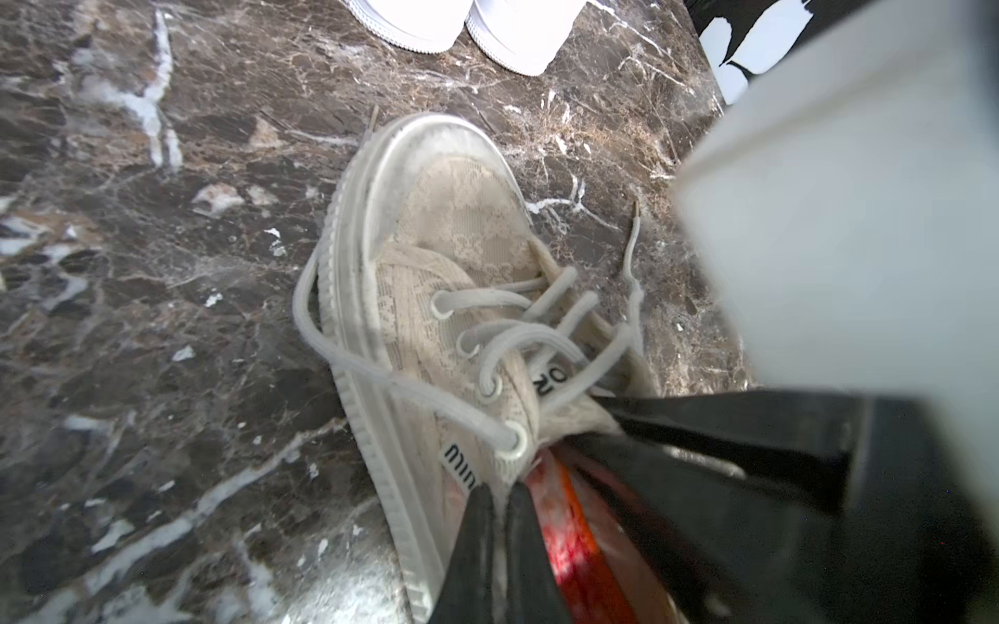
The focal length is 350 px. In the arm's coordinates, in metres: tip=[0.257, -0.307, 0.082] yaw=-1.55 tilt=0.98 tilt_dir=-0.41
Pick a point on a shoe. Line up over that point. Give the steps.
Shoe: pixel (518, 31)
Spot straight below the gripper: (405, 484)
Error right in the picture ≈ 0.040 m
Error up in the picture ≈ 0.256 m
Picture right, in the arm's axes = (cos(yaw), sin(yaw)) = (cos(-1.55), sin(-1.55)) = (0.021, -1.000)
Picture up, in the arm's axes = (-sin(yaw), cos(yaw)) = (1.000, 0.021)
Move = error right × picture right + error up × picture up = 0.040 × (0.021, -1.000) + 0.256 × (1.000, 0.021) = (0.257, -0.035) m
Goal = tip + move = (0.257, -0.307) + (0.257, -0.035) = (0.514, -0.342) m
Length of the move = √(0.257² + (-0.035)²) = 0.259 m
Lined up to begin with (within 0.02 m)? 0.259 ≥ 0.02, so no
